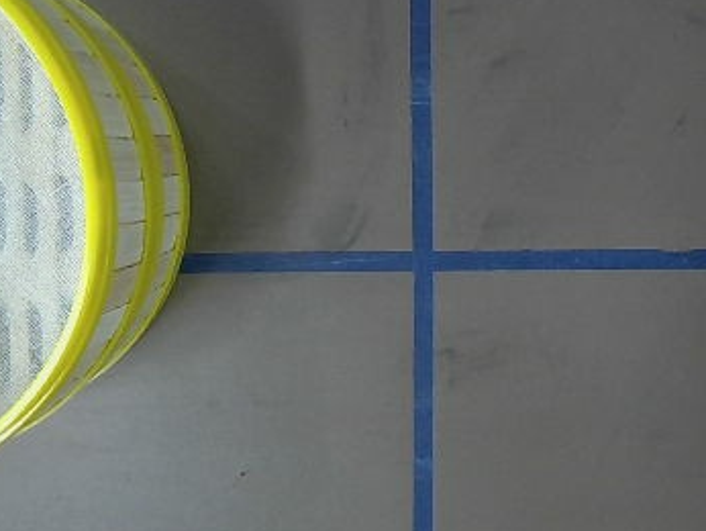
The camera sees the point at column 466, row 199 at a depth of 45.9 centimetres.
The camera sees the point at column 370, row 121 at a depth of 45.7 centimetres.
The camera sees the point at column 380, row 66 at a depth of 45.3 centimetres.
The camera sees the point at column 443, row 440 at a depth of 47.6 centimetres.
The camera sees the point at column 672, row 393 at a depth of 46.4 centimetres.
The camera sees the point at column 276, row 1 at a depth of 45.3 centimetres.
